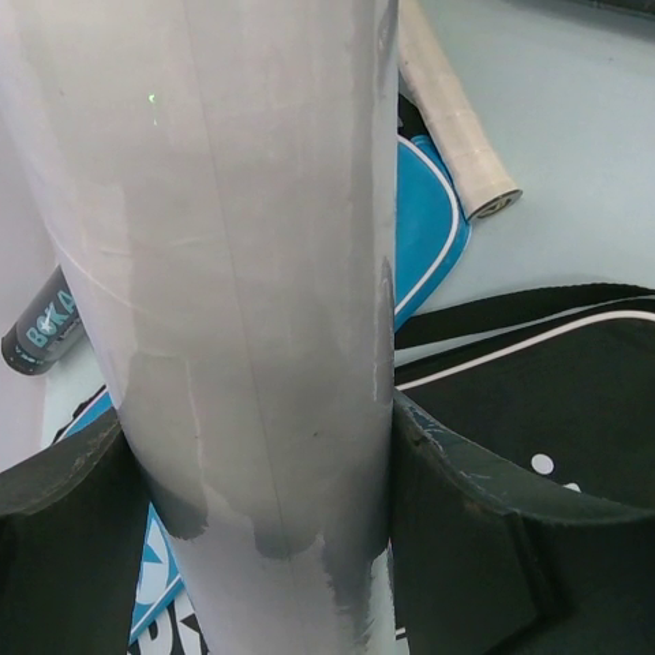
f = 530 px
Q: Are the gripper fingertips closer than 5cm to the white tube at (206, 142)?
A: No.
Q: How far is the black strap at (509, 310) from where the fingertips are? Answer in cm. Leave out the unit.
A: 19.5
